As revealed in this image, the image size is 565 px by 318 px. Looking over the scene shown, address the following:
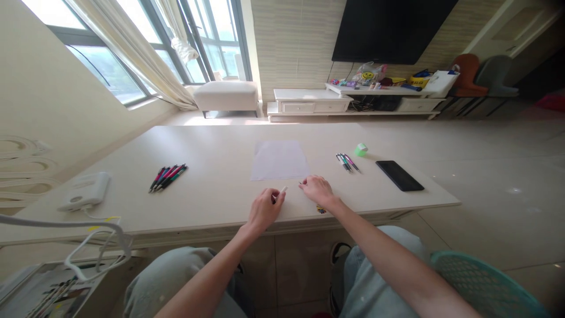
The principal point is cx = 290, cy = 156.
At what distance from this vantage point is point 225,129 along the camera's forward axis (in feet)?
5.26

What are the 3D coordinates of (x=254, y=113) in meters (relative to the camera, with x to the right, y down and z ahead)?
(-0.467, -0.756, 1.839)

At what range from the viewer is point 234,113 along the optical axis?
6.037 feet

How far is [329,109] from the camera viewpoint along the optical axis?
1.67 meters

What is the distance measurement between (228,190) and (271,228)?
4.527 ft

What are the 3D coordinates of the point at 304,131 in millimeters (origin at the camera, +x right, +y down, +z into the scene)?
(203, -449, 1887)

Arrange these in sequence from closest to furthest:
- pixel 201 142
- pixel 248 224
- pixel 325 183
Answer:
pixel 248 224, pixel 325 183, pixel 201 142

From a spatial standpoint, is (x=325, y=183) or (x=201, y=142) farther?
(x=201, y=142)

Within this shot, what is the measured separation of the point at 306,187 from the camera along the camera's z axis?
39.6 cm

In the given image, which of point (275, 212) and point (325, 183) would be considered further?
point (325, 183)

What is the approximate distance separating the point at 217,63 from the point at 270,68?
274.8 centimetres

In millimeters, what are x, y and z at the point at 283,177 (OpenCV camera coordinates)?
(-22, 96, 488)

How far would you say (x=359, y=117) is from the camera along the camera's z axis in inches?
79.03

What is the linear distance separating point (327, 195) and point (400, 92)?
213.2 centimetres

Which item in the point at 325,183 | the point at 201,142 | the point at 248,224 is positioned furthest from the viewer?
the point at 201,142

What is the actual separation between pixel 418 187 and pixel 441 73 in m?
2.20

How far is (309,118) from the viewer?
1.86m

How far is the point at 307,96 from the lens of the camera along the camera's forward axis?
1.64m

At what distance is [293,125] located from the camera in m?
1.80

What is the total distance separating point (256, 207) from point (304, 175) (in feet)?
0.74

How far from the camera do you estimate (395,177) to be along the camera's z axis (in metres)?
0.48

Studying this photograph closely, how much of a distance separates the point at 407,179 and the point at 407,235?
0.26 metres

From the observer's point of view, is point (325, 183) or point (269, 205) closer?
point (269, 205)
